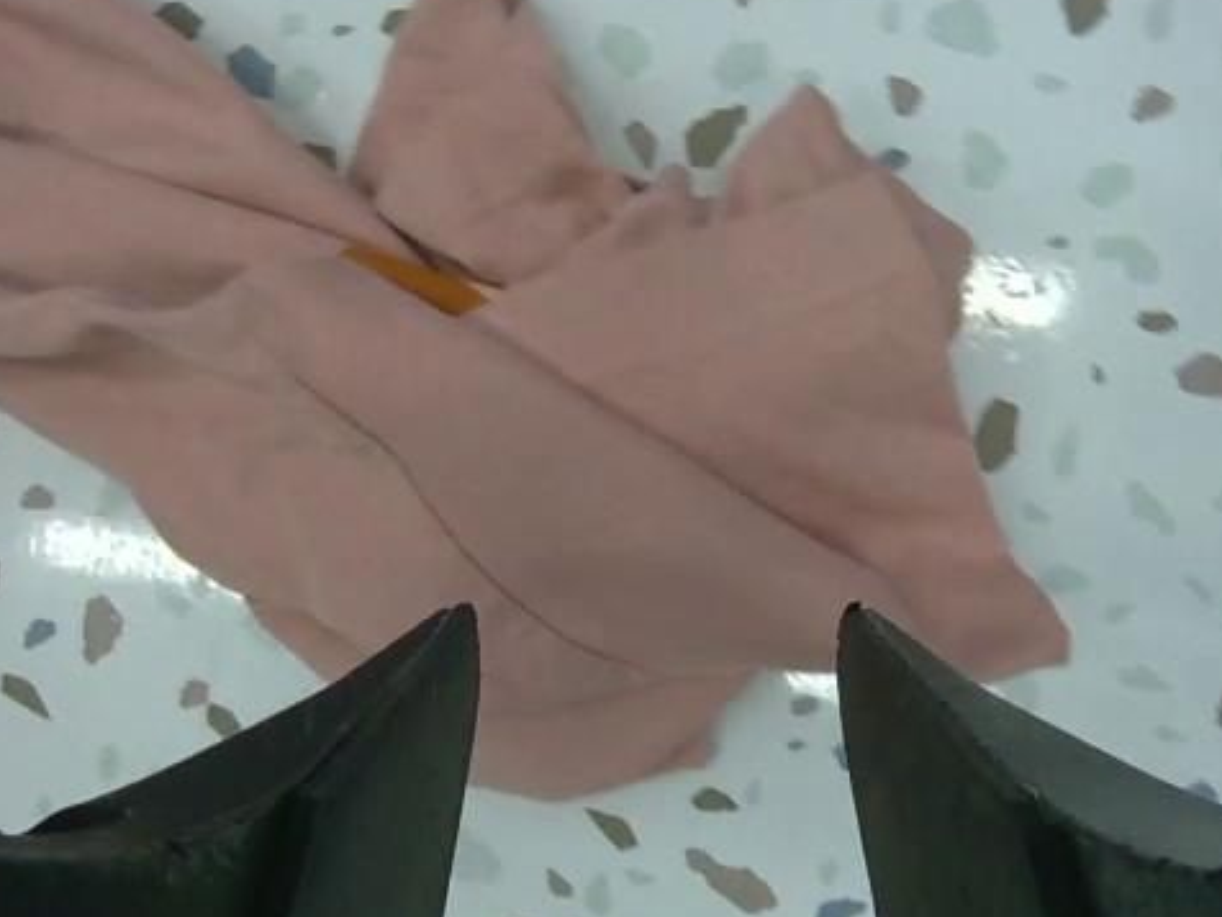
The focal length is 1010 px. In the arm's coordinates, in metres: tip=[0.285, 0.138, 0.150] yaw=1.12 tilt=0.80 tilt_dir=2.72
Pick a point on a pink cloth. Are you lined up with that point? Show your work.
Pink cloth: at (691, 443)
Spot straight below the gripper: (674, 553)
Error right in the picture ≈ 0.004 m
Error up in the picture ≈ 0.026 m
Picture right, in the arm's axes = (cos(yaw), sin(yaw)) = (cos(1.12), sin(1.12)) = (0.436, 0.900)
Picture up, in the arm's axes = (-sin(yaw), cos(yaw)) = (-0.900, 0.436)
Move = error right × picture right + error up × picture up = 0.004 × (0.436, 0.900) + 0.026 × (-0.900, 0.436) = (-0.022, 0.015) m
Goal = tip + move = (0.285, 0.138) + (-0.022, 0.015) = (0.263, 0.153) m
Length of the move = √((-0.022)² + 0.015²) = 0.027 m
Lined up (within 0.02 m)? 0.027 ≥ 0.02, so no
